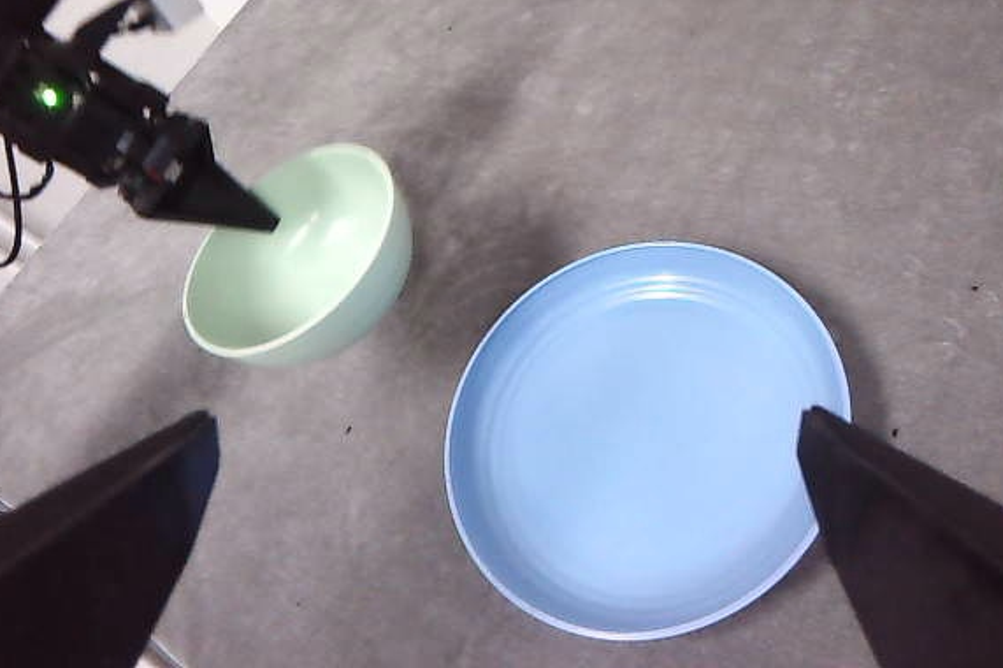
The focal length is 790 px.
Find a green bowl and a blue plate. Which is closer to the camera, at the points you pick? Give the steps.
Green bowl: at (285, 297), depth ≈ 48.3 cm
Blue plate: at (627, 493), depth ≈ 38.1 cm
Compare the depths: 38.1 < 48.3
Closer: blue plate
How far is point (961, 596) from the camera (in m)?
0.085
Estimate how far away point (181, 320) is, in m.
0.620
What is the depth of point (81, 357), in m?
0.648
